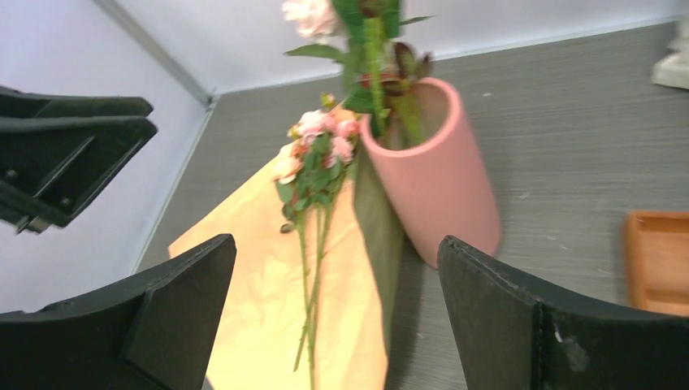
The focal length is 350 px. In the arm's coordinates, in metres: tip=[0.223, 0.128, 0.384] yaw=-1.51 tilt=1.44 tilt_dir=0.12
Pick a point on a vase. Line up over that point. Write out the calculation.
Vase: pixel (431, 174)
Going straight down, the gripper lands at: (460, 356)
Gap right in the image ≈ 0.031 m (as if seen from straight overhead; perspective puts the point's pixel left of the landing spot)
Gap up in the image ≈ 0.113 m
Image right, in the arm's axes = (cos(yaw), sin(yaw)) = (cos(-1.51), sin(-1.51)) = (0.061, -0.998)
Image up, in the arm's axes = (-sin(yaw), cos(yaw)) = (0.998, 0.061)
Move = gap right × image right + gap up × image up = 0.031 × (0.061, -0.998) + 0.113 × (0.998, 0.061) = (0.115, -0.024) m
Goal = tip + move = (0.223, 0.128) + (0.115, -0.024) = (0.338, 0.104) m
Length of the move = √(0.115² + (-0.024)²) = 0.117 m
Lined up to begin with (within 0.02 m)? 0.117 ≥ 0.02, so no
